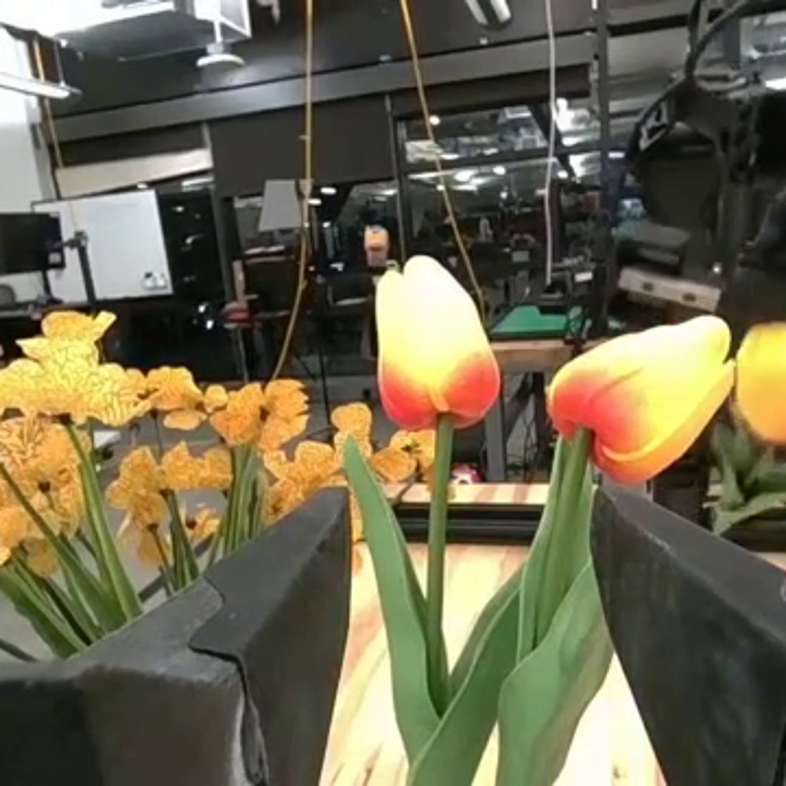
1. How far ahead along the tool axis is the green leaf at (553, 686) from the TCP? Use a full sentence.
The axial distance from the jaws to the green leaf at (553, 686) is 1.5 inches.
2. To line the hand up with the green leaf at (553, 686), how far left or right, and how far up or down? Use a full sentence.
In the wrist camera view, aligning the jaws with the green leaf at (553, 686) takes a move of 1.0 inches to the right and 2.6 inches down.
